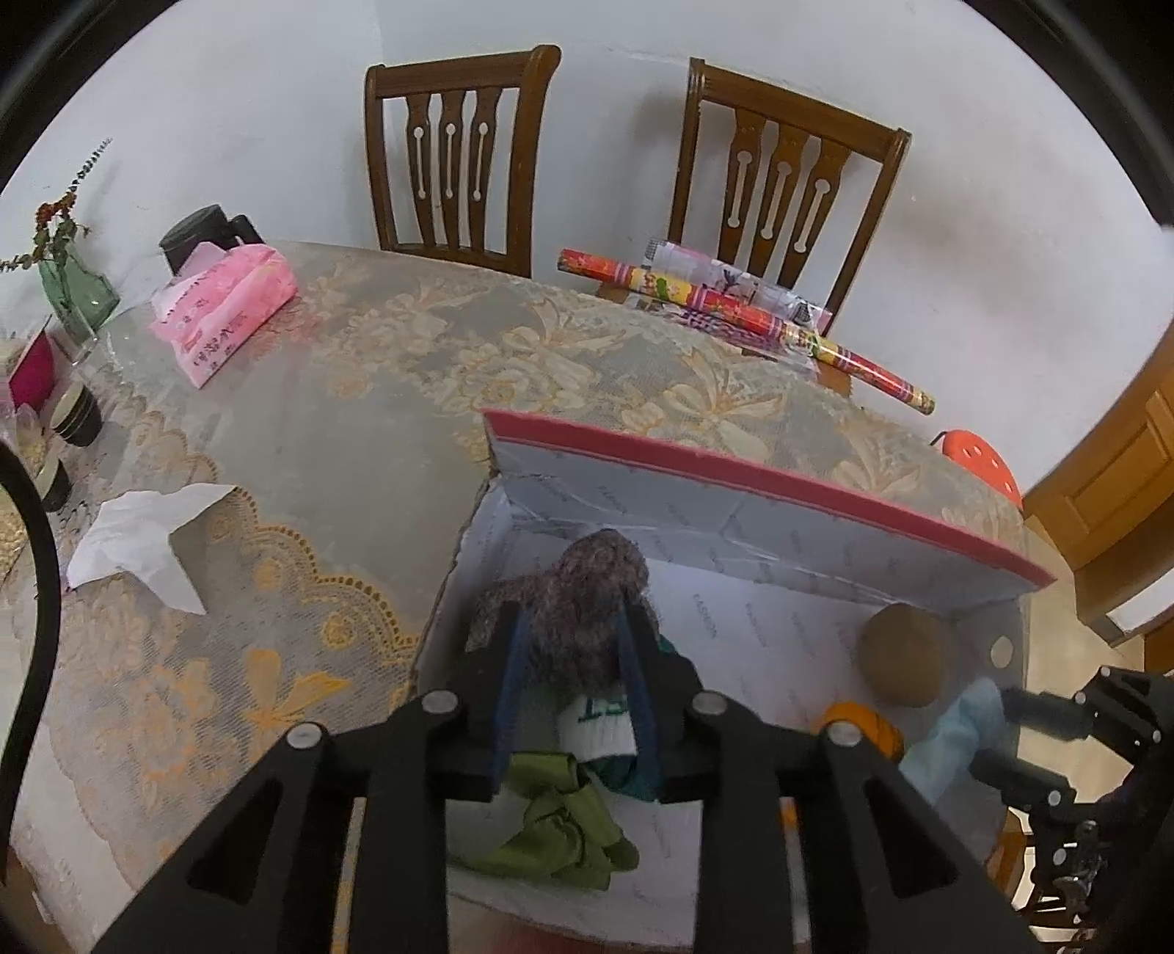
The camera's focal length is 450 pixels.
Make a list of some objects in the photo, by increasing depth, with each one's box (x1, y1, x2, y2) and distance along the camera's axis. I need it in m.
gray fuzzy plush toy: [466, 529, 655, 697]; 0.134 m
green cloth: [464, 752, 639, 891]; 0.139 m
orange object: [781, 702, 905, 828]; 0.142 m
brown round ball: [857, 604, 948, 708]; 0.156 m
white cardboard box: [417, 412, 1052, 947]; 0.206 m
pink tissue packet: [150, 244, 298, 388]; 0.262 m

